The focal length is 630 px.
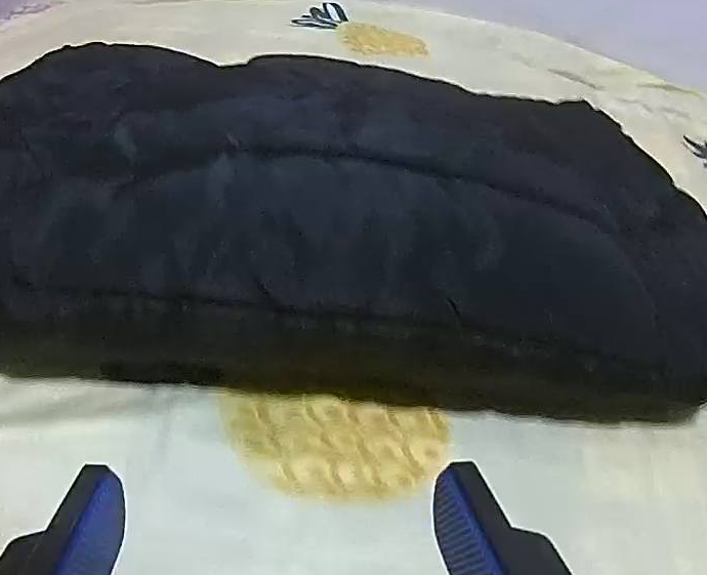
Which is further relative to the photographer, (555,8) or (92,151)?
(555,8)

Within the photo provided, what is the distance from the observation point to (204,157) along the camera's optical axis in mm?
294

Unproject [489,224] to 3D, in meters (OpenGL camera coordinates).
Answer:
(0.064, 0.029, -0.290)

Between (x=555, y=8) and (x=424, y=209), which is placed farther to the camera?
(x=555, y=8)

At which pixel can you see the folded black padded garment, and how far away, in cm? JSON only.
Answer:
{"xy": [312, 230], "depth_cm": 27.5}

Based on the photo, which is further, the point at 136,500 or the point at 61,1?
the point at 61,1

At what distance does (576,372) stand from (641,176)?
0.178 m

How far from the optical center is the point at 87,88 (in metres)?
0.346

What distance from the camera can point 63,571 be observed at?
78 mm

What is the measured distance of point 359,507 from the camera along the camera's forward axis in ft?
0.898

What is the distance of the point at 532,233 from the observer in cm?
29.6

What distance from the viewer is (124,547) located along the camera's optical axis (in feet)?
0.759

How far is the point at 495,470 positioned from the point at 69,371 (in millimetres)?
223

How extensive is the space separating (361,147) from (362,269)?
63mm

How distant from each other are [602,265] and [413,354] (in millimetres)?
110

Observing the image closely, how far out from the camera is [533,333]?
0.959 ft

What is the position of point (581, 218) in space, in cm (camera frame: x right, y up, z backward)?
(12.2, 3.7, -32.0)

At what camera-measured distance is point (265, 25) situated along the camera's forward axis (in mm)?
743

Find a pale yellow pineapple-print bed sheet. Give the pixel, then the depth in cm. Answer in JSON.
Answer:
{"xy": [701, 517], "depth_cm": 29.9}
